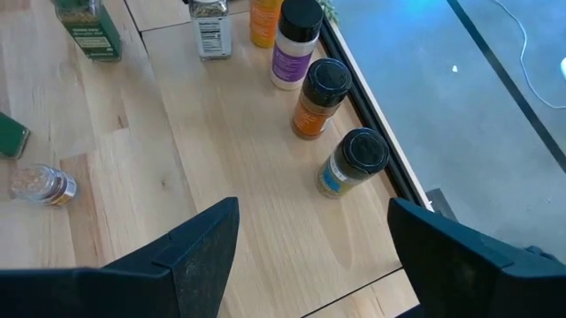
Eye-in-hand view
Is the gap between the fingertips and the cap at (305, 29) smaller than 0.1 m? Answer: no
